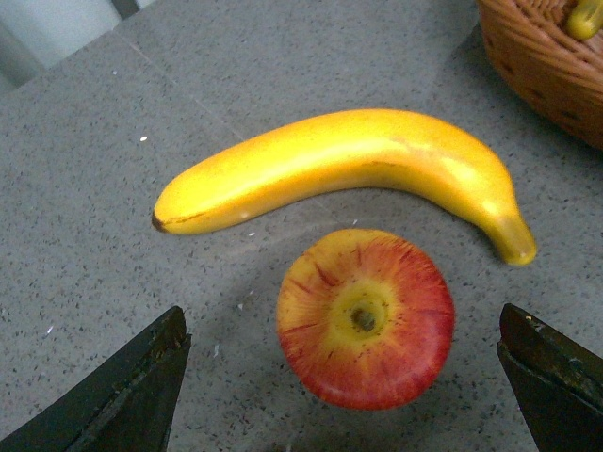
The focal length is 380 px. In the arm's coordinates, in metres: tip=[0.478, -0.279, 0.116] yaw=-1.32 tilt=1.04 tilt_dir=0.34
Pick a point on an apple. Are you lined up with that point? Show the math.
Apple: at (365, 308)
Where the gripper would land, going straight down: (338, 338)
Error right in the image ≈ 0.010 m
Error up in the image ≈ 0.011 m
Image right, in the arm's axes = (cos(yaw), sin(yaw)) = (cos(-1.32), sin(-1.32)) = (0.248, -0.969)
Image up, in the arm's axes = (-sin(yaw), cos(yaw)) = (0.969, 0.248)
Move = error right · image right + error up · image up = 0.010 · (0.248, -0.969) + 0.011 · (0.969, 0.248) = (0.013, -0.007) m
New position = tip + move = (0.478, -0.279) + (0.013, -0.007) = (0.491, -0.286) m
Distance to move = √(0.013² + (-0.007)²) = 0.015 m
Lined up (within 0.02 m)? 0.015 < 0.02, so yes
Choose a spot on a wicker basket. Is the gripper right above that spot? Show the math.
Wicker basket: at (553, 70)
Where the gripper would land, going straight down: (338, 338)
Error right in the image ≈ 0.101 m
Error up in the image ≈ 0.117 m
Image right, in the arm's axes = (cos(yaw), sin(yaw)) = (cos(-1.32), sin(-1.32)) = (0.248, -0.969)
Image up, in the arm's axes = (-sin(yaw), cos(yaw)) = (0.969, 0.248)
Move = error right · image right + error up · image up = 0.101 · (0.248, -0.969) + 0.117 · (0.969, 0.248) = (0.138, -0.069) m
New position = tip + move = (0.478, -0.279) + (0.138, -0.069) = (0.616, -0.348) m
Distance to move = √(0.138² + (-0.069)²) = 0.154 m
Lined up (within 0.02 m)? 0.154 ≥ 0.02, so no
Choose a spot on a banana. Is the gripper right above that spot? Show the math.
Banana: at (409, 151)
Where the gripper would land, going straight down: (338, 338)
Error right in the image ≈ 0.037 m
Error up in the image ≈ 0.094 m
Image right, in the arm's axes = (cos(yaw), sin(yaw)) = (cos(-1.32), sin(-1.32)) = (0.248, -0.969)
Image up, in the arm's axes = (-sin(yaw), cos(yaw)) = (0.969, 0.248)
Move = error right · image right + error up · image up = 0.037 · (0.248, -0.969) + 0.094 · (0.969, 0.248) = (0.100, -0.013) m
New position = tip + move = (0.478, -0.279) + (0.100, -0.013) = (0.578, -0.292) m
Distance to move = √(0.100² + (-0.013)²) = 0.101 m
Lined up (within 0.02 m)? 0.101 ≥ 0.02, so no
